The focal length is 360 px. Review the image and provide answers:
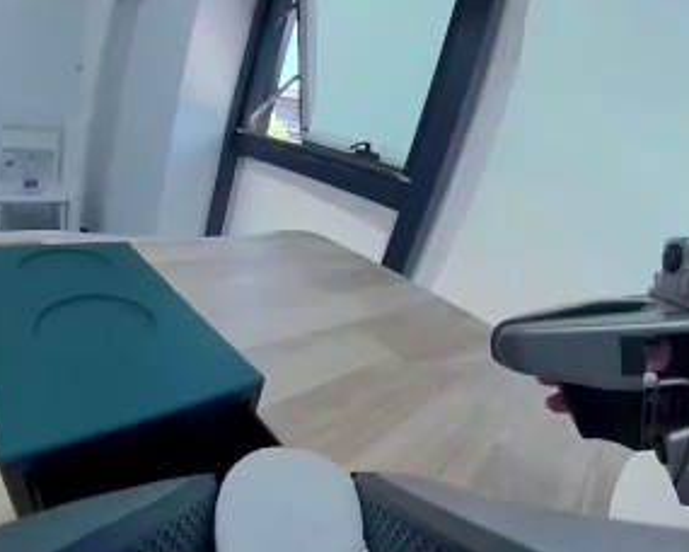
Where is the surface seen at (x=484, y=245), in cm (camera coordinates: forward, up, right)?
(104.3, 8.9, 40.5)

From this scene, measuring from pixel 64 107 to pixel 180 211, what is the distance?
3.968ft

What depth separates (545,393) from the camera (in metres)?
0.486

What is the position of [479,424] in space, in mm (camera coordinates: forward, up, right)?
(365, -155, 147)

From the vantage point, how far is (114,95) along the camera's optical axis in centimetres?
168.1

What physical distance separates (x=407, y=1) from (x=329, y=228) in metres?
0.875

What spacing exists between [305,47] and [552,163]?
3.802 ft

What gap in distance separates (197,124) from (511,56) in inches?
45.39

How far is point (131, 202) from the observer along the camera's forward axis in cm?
158.1

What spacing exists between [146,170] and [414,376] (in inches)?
60.55

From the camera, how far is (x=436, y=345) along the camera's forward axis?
1.722ft

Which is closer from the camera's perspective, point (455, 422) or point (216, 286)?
point (455, 422)

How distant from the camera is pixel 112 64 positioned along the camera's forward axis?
1.711 meters

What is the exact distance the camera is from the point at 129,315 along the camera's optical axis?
0.743 feet

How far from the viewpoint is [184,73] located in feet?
4.041

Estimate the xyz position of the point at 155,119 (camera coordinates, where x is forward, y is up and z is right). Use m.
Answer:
(1.385, 0.688, -0.789)

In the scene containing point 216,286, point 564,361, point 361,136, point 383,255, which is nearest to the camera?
point 564,361

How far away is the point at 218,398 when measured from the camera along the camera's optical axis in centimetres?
19.0

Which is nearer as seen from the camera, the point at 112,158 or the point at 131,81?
the point at 131,81

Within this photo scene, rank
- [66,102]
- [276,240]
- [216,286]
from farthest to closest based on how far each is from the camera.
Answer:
[66,102], [276,240], [216,286]

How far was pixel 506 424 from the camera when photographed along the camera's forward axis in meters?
0.382

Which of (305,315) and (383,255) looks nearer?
(305,315)

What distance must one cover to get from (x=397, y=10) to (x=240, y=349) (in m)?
1.377
